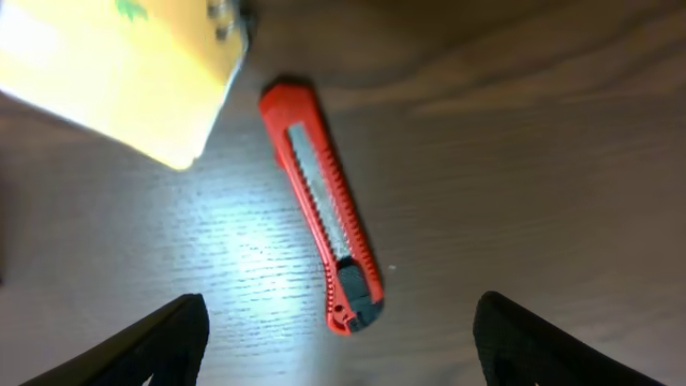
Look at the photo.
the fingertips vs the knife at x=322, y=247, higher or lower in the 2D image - lower
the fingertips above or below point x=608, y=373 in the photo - above
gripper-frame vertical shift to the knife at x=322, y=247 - down by 36 mm
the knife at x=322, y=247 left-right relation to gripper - left
